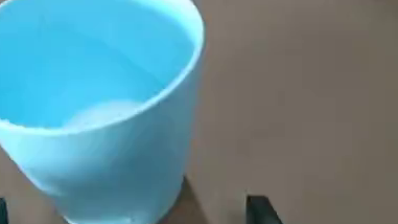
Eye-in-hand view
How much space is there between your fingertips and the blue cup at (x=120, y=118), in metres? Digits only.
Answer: 0.066
